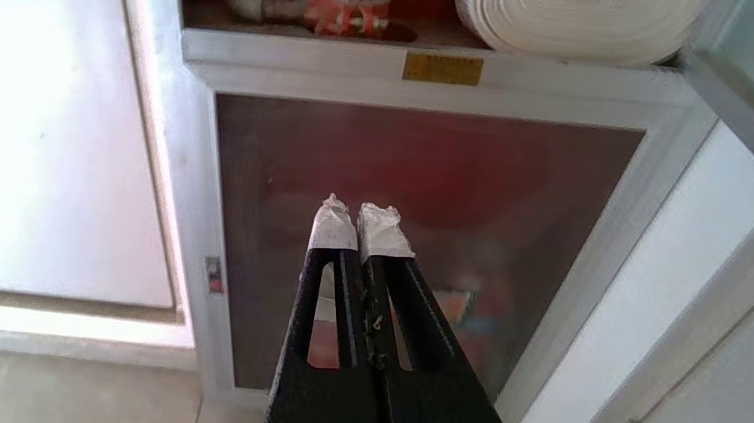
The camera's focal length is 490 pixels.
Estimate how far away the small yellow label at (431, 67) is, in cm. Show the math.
Actual size ≈ 9.3 cm
Edges: (404, 65), (480, 72)
Apparent size = √((480 - 404)² + (72 - 65)²) = 76 px
Distance = focal length × actual size / apparent size = 490 × 9.3 / 76 = 60.0 cm
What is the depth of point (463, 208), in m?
0.731
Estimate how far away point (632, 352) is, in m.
0.741
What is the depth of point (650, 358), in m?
0.692
